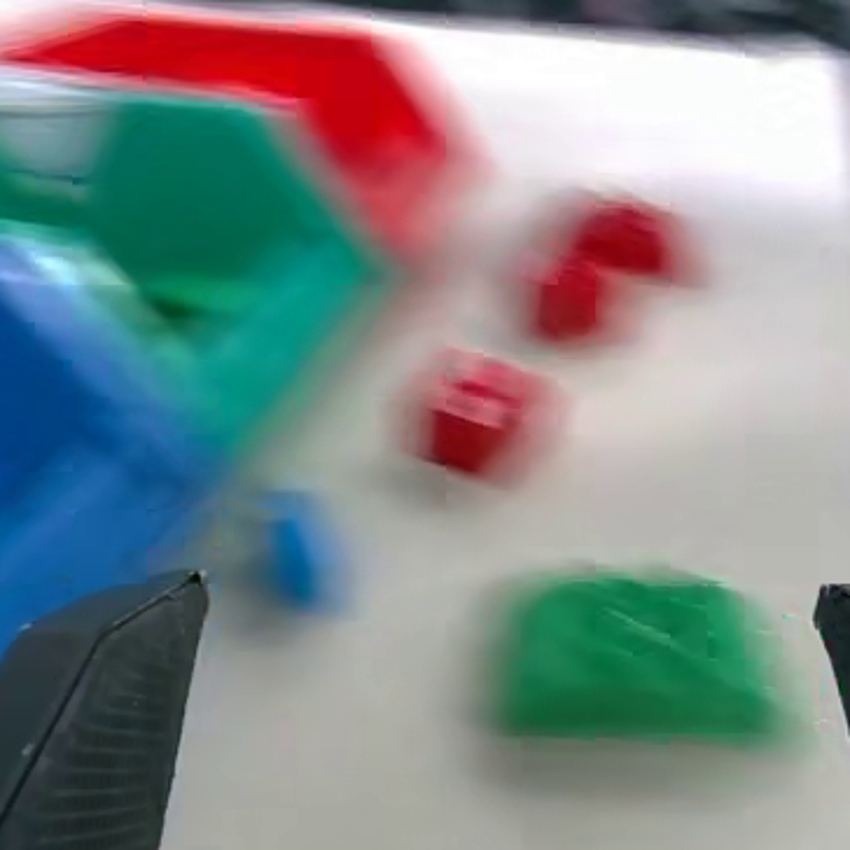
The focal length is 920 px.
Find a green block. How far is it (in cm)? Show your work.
Pixel: (636, 655)
Edges: (495, 650), (779, 662)
Span in the image = sqrt((779 - 495)^2 + (662 - 650)^2) = 284 px
Actual span: about 6.1 cm
Depth = focal length * actual span / span in the image = 920 * 6.1 / 284 = 19.8 cm
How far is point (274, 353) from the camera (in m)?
0.251
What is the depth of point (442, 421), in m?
0.265
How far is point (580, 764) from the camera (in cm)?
19.1
